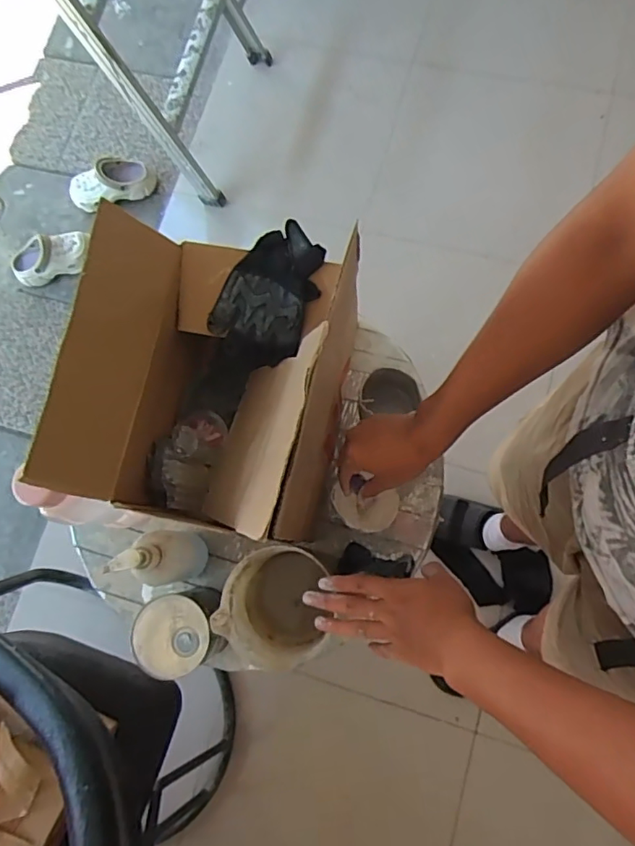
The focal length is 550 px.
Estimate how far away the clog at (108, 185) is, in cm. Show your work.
Opposite edges: (69, 196), (155, 174)
Actual span ≈ 26.7 cm
Span in pixels = √((155 − 69)² + (196 − 174)²) = 89 px
Depth = focal length × actual span / span in pixels = 550 × 26.7 / 89 = 165.0 cm
